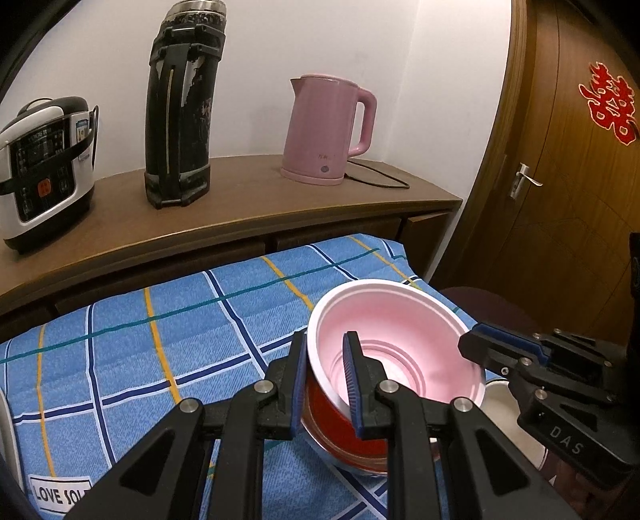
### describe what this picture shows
Black gripper jaws reach toward a pink bowl stacked on others on a cloth-covered table, with appliances on a wooden cabinet and a door behind.

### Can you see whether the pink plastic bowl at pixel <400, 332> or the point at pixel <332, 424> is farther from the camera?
The pink plastic bowl

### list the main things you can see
Stacked bowls, a blue checked cloth, a pink kettle, a rice-cooker-like appliance, a tall dark flask, a wooden door and black gripper arms.

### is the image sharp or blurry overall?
mostly sharp

